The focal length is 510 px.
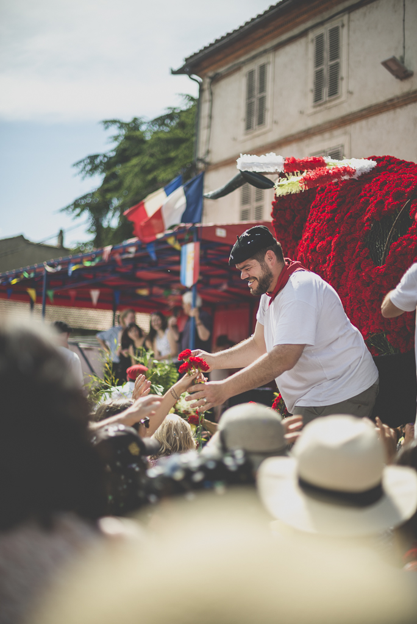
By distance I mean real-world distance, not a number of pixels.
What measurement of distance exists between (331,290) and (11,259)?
2627 centimetres

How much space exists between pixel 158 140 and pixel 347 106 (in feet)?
34.5

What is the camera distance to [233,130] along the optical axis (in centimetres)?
1269

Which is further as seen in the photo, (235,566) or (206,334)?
(206,334)

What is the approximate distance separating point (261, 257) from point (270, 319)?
38 centimetres

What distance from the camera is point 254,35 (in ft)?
39.1

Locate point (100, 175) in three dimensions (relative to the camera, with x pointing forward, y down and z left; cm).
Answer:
(2302, -615, 486)

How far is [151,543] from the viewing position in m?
1.13

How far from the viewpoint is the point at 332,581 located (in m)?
1.06

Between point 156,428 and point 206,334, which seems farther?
point 206,334

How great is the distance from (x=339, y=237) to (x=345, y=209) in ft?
0.73

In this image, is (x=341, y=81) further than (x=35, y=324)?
Yes

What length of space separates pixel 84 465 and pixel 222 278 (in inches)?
396

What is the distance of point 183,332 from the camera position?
9.23 meters

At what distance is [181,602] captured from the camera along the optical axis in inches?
39.7

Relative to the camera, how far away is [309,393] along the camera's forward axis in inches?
111

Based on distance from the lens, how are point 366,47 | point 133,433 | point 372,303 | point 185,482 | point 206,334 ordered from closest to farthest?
point 185,482 → point 133,433 → point 372,303 → point 206,334 → point 366,47

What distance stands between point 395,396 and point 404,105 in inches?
305

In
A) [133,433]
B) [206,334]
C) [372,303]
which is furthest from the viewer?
[206,334]

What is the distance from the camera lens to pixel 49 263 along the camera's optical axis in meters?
11.7

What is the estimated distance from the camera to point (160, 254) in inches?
387

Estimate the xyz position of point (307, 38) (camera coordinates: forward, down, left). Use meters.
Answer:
(11.04, -5.91, -2.14)

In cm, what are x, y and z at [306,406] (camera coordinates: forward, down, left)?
(280, 52, -54)
